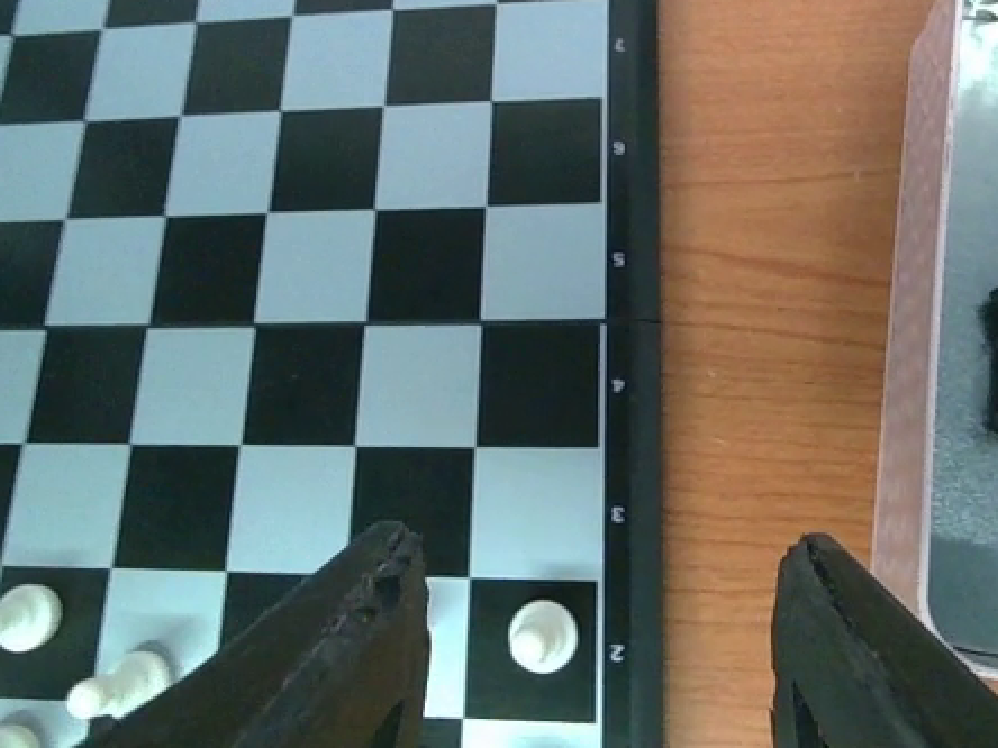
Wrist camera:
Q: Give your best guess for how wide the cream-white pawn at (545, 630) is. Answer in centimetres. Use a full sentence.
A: To fit around the cream-white pawn at (545, 630), the fingers should spread 1.6 centimeters.
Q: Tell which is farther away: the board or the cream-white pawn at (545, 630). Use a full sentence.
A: As for the board and the cream-white pawn at (545, 630), the farther away is the board.
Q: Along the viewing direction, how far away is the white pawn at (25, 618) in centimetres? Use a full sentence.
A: From the viewpoint of this photo, the white pawn at (25, 618) is 21.9 centimeters away.
